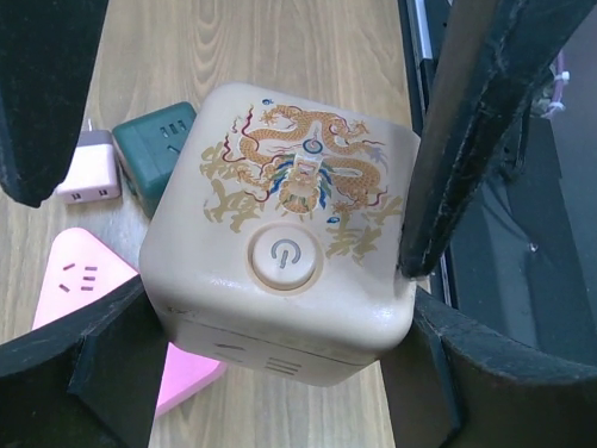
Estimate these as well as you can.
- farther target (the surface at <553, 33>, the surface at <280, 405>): The surface at <280, 405>
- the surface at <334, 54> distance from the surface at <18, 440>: 42.3 centimeters
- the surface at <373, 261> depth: 9.6 centimeters
